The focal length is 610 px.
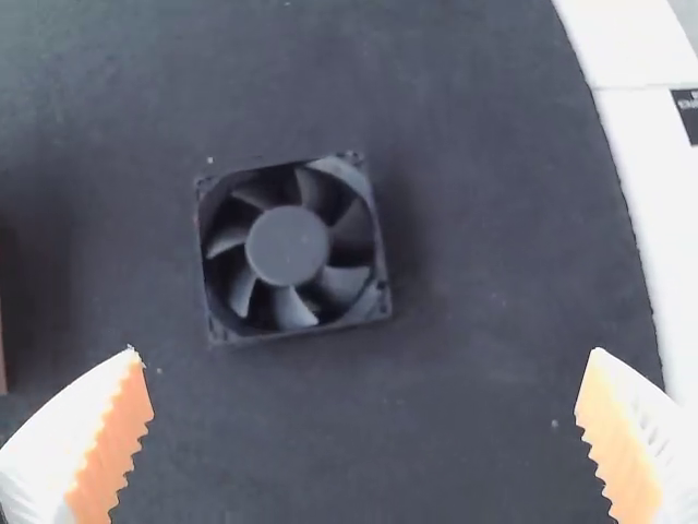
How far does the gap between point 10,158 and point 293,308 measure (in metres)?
0.238

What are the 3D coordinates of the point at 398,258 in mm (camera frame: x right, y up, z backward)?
(23, 9, -336)

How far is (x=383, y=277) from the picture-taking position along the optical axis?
0.990 feet

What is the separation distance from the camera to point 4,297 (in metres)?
0.327

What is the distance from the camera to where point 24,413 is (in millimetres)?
312

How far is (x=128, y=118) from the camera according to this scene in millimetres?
353

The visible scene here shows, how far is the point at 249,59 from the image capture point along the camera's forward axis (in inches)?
14.27

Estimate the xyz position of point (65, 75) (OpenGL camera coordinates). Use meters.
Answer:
(-0.209, 0.143, -0.360)

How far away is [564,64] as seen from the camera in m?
0.368

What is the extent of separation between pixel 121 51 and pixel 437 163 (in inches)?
9.13

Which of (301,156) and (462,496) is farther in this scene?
(301,156)

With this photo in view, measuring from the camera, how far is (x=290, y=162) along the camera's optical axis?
0.315m

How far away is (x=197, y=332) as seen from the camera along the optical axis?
1.067 feet

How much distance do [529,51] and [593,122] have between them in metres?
0.065

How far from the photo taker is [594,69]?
0.370 m

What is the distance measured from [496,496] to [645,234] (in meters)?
0.188

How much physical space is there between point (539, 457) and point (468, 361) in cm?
7.1

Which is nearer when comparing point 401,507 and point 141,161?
point 401,507

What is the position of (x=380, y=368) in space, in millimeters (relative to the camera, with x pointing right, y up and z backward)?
(12, -50, -324)

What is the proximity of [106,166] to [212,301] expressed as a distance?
0.127 metres

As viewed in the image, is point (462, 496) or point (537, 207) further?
point (537, 207)
